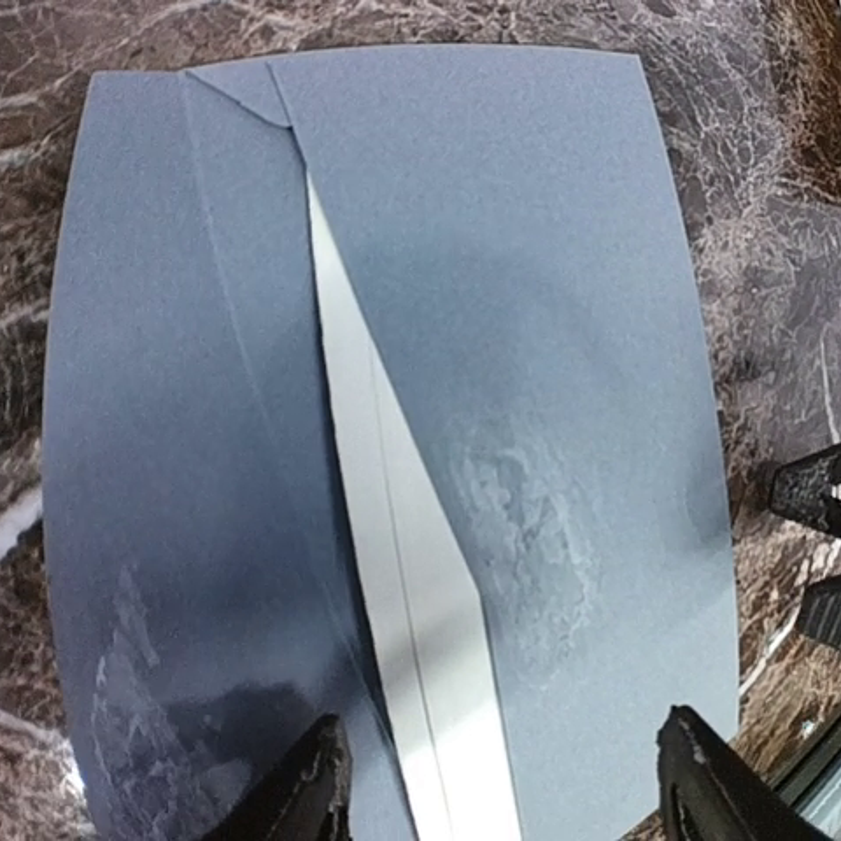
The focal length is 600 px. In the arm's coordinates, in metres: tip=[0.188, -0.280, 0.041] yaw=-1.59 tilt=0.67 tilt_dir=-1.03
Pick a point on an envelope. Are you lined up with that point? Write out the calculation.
Envelope: at (381, 472)
Spot straight below the gripper: (427, 675)
Gap right in the image ≈ -0.008 m
Gap up in the image ≈ 0.044 m
Image right, in the arm's axes = (cos(yaw), sin(yaw)) = (cos(-1.59), sin(-1.59)) = (-0.019, -1.000)
Image up, in the arm's axes = (-sin(yaw), cos(yaw)) = (1.000, -0.019)
Move = gap right × image right + gap up × image up = -0.008 × (-0.019, -1.000) + 0.044 × (1.000, -0.019) = (0.044, 0.007) m
New position = tip + move = (0.188, -0.280) + (0.044, 0.007) = (0.232, -0.273) m
Length of the move = √(0.044² + 0.007²) = 0.045 m
Lined up (within 0.02 m)? 0.045 ≥ 0.02, so no
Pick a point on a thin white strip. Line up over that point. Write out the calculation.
Thin white strip: at (421, 591)
Spot straight below the gripper: (427, 675)
Gap right in the image ≈ 0.000 m
Gap up in the image ≈ 0.019 m
Image right, in the arm's axes = (cos(yaw), sin(yaw)) = (cos(-1.59), sin(-1.59)) = (-0.019, -1.000)
Image up, in the arm's axes = (-sin(yaw), cos(yaw)) = (1.000, -0.019)
Move = gap right × image right + gap up × image up = 0.000 × (-0.019, -1.000) + 0.019 × (1.000, -0.019) = (0.019, 0.000) m
New position = tip + move = (0.188, -0.280) + (0.019, 0.000) = (0.207, -0.280) m
Length of the move = √(0.019² + 0.000²) = 0.019 m
Lined up before moving (within 0.02 m)? 0.019 < 0.02, so yes
